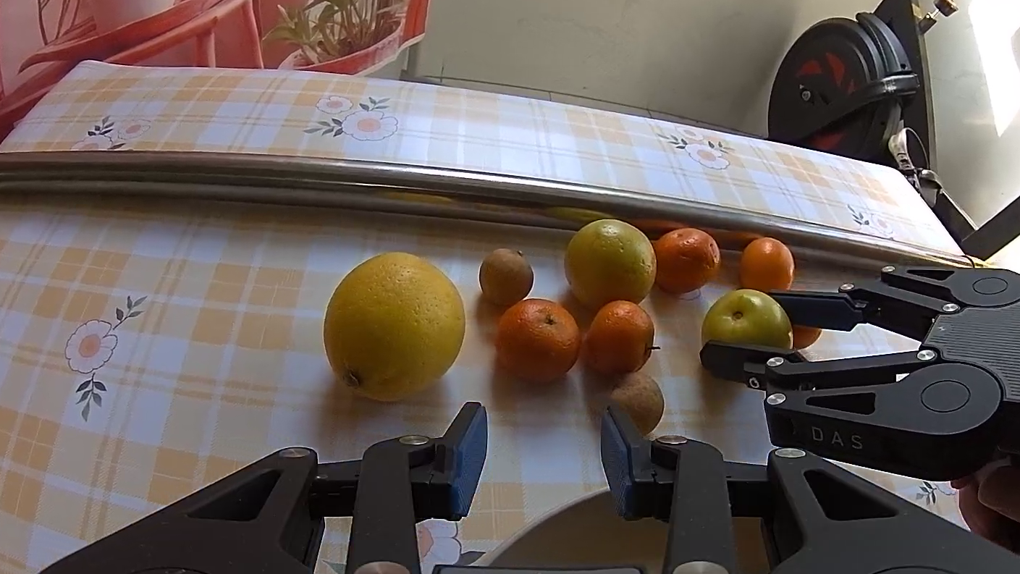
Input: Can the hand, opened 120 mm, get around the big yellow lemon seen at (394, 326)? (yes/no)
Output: yes
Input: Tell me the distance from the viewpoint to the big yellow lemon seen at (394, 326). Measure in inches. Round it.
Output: Maybe 7 in.
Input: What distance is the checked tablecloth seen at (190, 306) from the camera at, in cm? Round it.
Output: The camera is 22 cm from the checked tablecloth seen at (190, 306).
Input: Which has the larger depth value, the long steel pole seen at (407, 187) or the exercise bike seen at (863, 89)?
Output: I think the exercise bike.
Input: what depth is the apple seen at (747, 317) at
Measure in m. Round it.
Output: Looks like 0.25 m.
